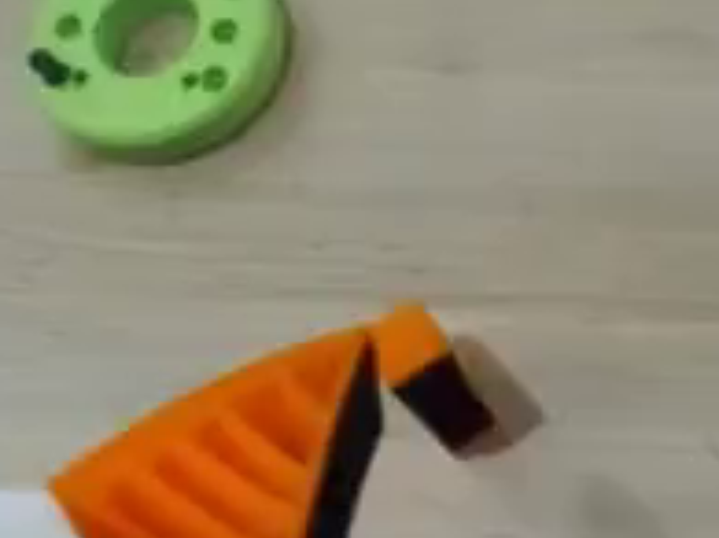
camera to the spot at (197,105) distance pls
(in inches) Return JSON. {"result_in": 19.5}
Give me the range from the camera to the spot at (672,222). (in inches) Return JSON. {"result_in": 18.0}
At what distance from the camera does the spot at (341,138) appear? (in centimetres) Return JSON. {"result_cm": 50.2}
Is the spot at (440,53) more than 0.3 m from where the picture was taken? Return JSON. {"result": true}
